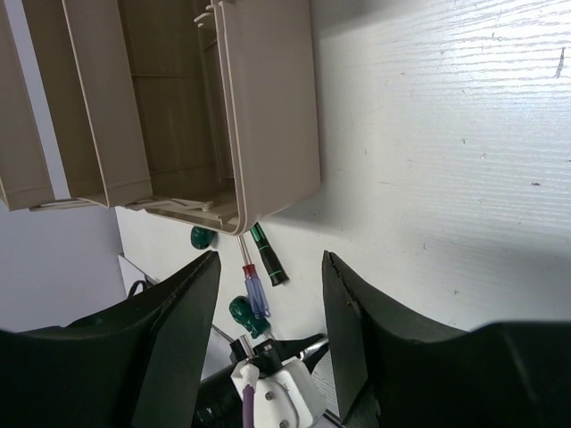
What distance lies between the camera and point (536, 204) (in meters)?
0.216

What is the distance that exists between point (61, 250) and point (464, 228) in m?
0.944

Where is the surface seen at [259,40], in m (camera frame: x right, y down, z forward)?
(-0.020, -0.132, 0.256)

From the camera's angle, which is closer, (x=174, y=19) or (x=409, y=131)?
(x=409, y=131)

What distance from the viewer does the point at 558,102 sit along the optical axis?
19.7 cm

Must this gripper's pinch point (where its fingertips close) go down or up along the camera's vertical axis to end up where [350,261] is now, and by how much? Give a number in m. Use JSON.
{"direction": "down", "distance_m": 0.025}

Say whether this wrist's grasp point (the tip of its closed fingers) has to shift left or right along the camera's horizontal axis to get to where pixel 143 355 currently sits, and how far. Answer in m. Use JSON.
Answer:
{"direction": "left", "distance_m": 0.023}

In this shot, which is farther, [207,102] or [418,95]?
[207,102]

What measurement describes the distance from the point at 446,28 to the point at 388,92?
5.6 cm

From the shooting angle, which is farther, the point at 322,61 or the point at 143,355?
the point at 322,61

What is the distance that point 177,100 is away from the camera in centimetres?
41.9

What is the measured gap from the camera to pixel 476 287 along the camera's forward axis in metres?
0.256

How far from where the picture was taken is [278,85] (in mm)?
278

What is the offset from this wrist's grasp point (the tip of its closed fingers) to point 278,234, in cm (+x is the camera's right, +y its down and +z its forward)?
(-0.2, 0.2, 26.7)

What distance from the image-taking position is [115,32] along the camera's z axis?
1.021ft

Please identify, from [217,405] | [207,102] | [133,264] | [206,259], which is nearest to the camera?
[206,259]

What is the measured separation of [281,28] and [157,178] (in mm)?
230

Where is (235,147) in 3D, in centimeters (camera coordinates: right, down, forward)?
(-3.6, -5.2, 25.2)

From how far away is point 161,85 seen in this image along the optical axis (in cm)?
40.6

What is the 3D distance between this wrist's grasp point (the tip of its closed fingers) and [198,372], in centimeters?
5.3

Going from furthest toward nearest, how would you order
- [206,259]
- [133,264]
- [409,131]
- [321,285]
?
[133,264] → [321,285] → [409,131] → [206,259]

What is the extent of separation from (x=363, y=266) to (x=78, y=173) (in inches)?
14.58

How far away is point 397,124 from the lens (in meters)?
0.273

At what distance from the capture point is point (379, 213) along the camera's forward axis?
0.305 m

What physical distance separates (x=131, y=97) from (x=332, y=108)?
188 mm

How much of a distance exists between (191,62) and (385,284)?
1.119 feet

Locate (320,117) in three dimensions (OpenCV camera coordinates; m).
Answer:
(0.033, -0.096, 0.327)
